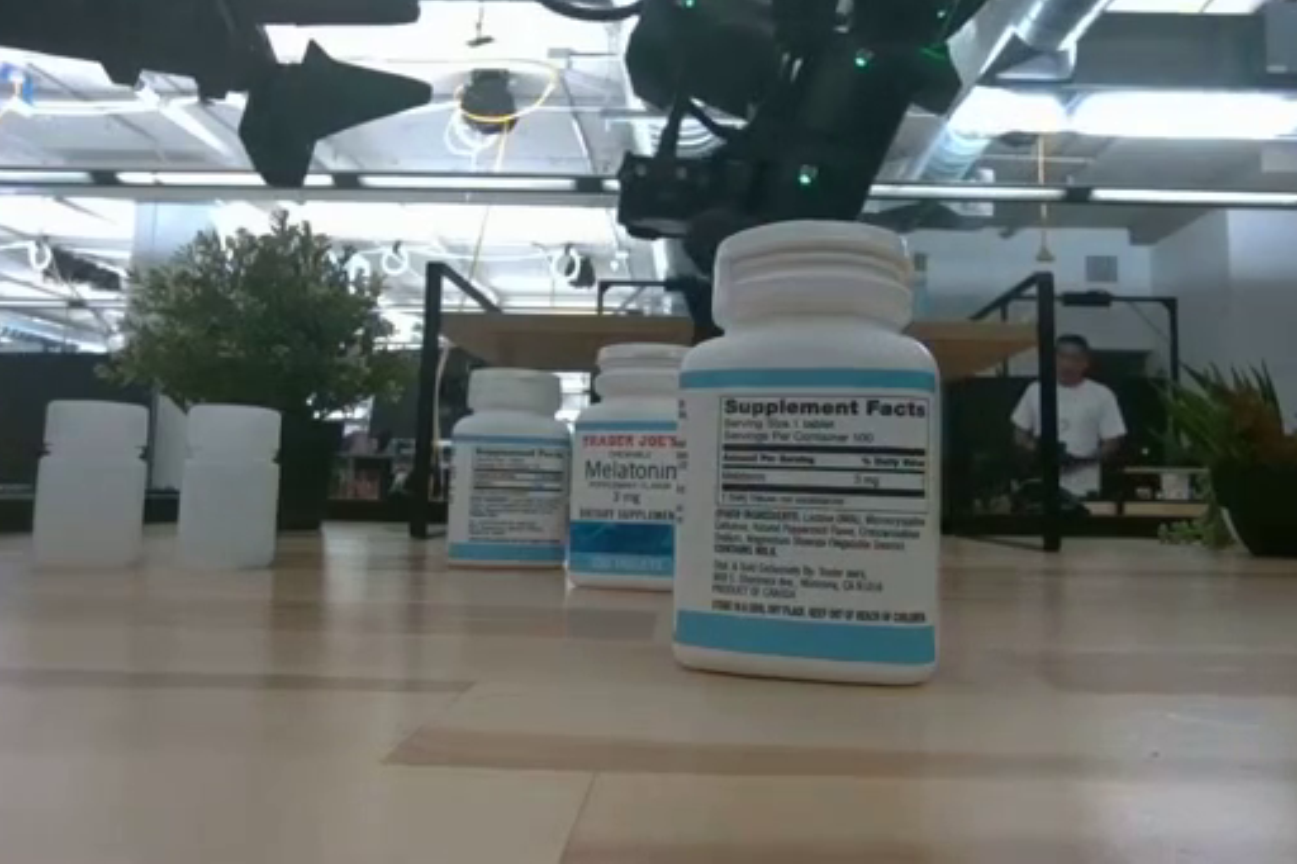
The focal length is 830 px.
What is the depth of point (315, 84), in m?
0.435
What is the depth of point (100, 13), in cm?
37.2
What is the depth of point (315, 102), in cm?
43.1
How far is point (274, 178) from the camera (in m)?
0.465
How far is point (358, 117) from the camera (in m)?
0.437
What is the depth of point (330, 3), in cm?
37.1
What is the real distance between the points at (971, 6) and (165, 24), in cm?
38.2
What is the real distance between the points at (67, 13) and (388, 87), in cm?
13.8
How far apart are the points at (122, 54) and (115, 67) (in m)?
0.012
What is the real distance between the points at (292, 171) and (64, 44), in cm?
10.9
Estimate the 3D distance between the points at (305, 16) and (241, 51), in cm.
5.6
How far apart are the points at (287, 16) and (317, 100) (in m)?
0.066
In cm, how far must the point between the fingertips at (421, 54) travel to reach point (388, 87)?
3.2
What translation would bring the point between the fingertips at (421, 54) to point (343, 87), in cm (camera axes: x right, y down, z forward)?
-4.7, 1.0, 1.8
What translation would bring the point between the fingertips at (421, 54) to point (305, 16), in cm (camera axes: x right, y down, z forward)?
-3.7, 0.2, -4.6
